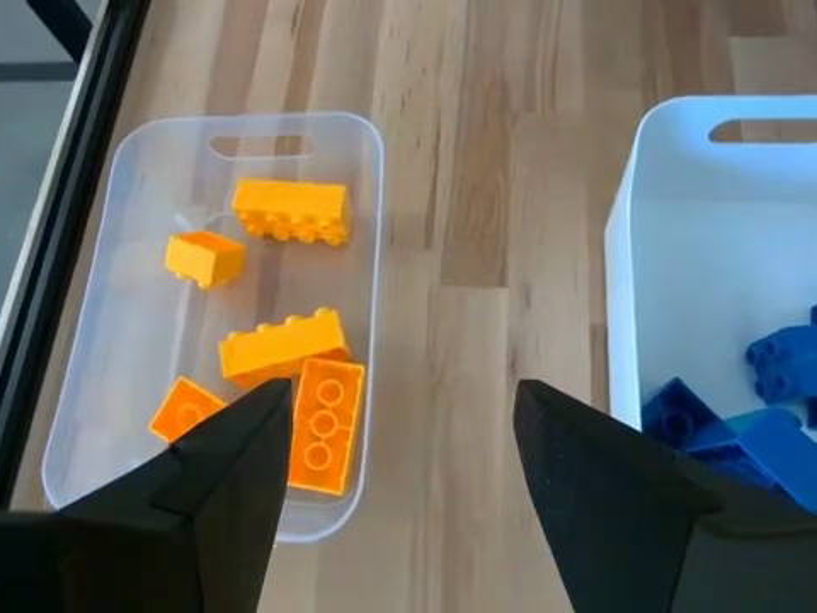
To grasp the yellow-orange brick located at column 262, row 355, the jaws have to slide left.
Centering the claw on the blue block located at column 754, row 445 means moving it 5.7 in right and 2.7 in down.
The forward distance from the fingertips along the gripper's axis to the yellow-orange brick located at column 262, row 355 is 6.5 in.
The approach-axis offset between the TCP and the blue block located at column 754, row 445 is 3.5 in.
